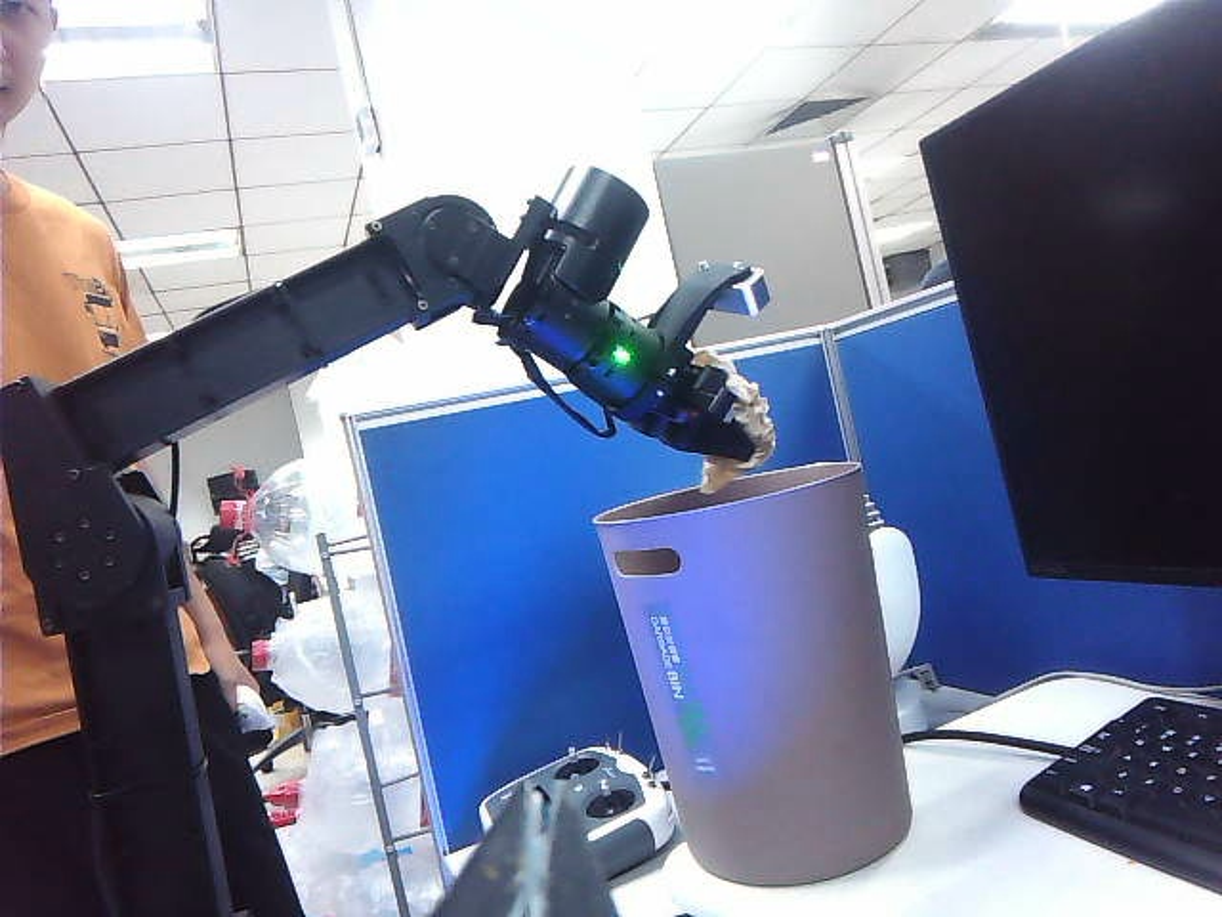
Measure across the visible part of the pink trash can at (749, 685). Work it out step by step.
True span ≈ 16.6 cm
Endpoints: (649, 707), (886, 657)
Apparent span = √((886 - 649)² + (707 - 657)²) = 242 px
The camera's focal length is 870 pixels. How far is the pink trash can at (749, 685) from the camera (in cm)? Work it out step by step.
Distance from the camera = focal length · true span / apparent span = 870 · 16.6 / 242 = 59.7 cm
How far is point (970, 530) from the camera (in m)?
0.944
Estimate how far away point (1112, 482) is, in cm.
60.7
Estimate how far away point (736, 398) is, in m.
0.557
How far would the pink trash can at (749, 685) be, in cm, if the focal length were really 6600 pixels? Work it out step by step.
Distance from the camera = focal length · true span / apparent span = 6600 · 16.6 / 242 = 452.7 cm
